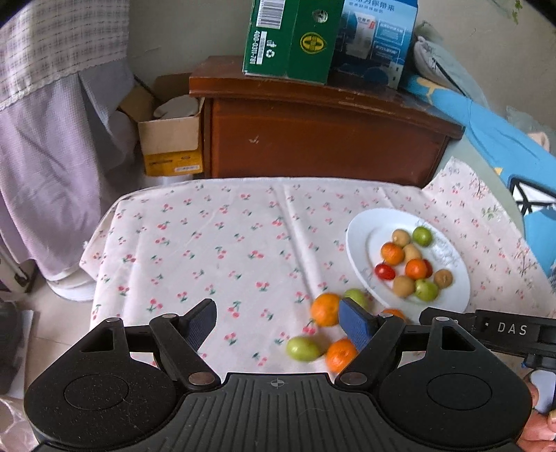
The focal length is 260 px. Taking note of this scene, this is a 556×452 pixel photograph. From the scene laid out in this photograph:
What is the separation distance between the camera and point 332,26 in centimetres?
24.6

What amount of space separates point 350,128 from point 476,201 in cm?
26.9

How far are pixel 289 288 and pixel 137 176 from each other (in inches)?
17.23

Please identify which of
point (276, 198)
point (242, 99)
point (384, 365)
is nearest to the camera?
point (384, 365)

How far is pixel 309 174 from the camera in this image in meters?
0.432

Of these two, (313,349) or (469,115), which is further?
(469,115)

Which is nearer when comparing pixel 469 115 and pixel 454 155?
pixel 469 115

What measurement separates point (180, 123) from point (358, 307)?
471 millimetres

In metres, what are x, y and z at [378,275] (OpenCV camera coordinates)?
(0.121, 0.042, 0.295)

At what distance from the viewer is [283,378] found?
0.200 ft

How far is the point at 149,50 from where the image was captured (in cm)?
51.1

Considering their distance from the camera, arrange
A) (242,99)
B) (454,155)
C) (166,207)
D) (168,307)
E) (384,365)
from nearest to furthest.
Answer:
1. (384,365)
2. (168,307)
3. (242,99)
4. (166,207)
5. (454,155)

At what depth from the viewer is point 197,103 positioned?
1.821 ft

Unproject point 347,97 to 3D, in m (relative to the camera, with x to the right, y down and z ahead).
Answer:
(0.098, -0.204, 0.322)

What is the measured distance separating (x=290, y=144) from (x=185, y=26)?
0.524 m

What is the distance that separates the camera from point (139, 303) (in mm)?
234

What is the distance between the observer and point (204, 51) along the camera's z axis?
56.0cm

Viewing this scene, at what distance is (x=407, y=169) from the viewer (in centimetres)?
45.3

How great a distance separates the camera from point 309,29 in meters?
0.248

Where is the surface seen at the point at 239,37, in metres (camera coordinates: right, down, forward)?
(-0.110, -0.564, 0.550)

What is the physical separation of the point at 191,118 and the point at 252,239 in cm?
29.1

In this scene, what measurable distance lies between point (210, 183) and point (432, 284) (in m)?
0.343

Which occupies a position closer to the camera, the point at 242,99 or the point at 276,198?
the point at 242,99
